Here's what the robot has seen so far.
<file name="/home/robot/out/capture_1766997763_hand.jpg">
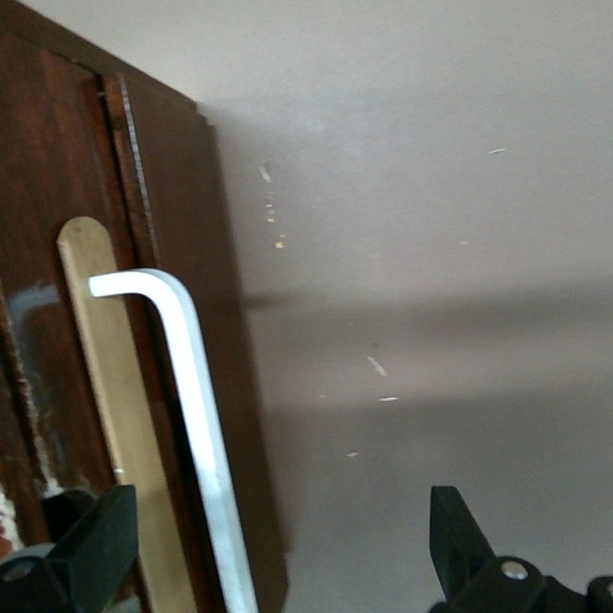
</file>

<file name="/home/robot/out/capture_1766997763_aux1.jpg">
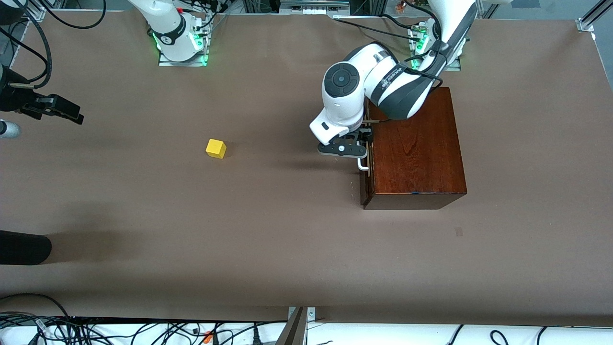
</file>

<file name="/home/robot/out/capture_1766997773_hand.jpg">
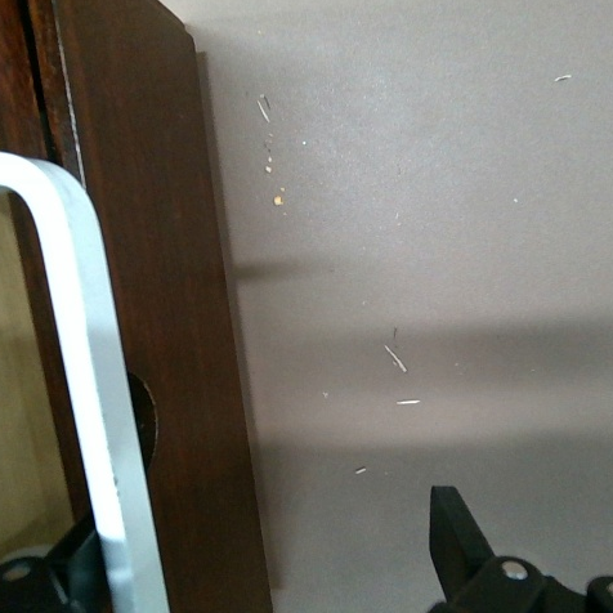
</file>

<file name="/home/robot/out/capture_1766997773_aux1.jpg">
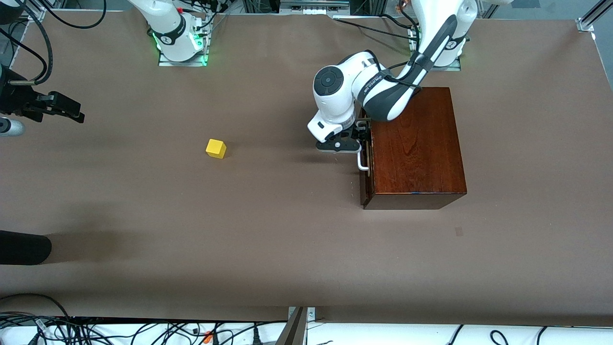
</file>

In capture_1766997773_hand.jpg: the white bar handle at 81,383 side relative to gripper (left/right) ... Left.
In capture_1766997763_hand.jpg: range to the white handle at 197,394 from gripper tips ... 4.6 cm.
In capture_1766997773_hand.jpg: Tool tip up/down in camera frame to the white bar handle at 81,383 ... Up.
